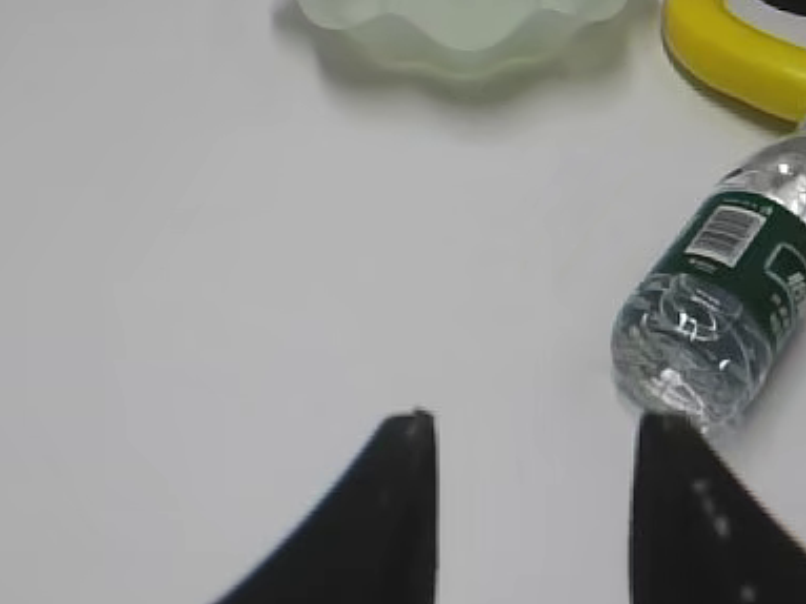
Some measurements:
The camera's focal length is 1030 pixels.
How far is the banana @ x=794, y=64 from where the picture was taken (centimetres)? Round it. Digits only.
50
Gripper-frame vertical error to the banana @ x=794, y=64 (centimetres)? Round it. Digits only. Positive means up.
-4
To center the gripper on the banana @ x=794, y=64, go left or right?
right
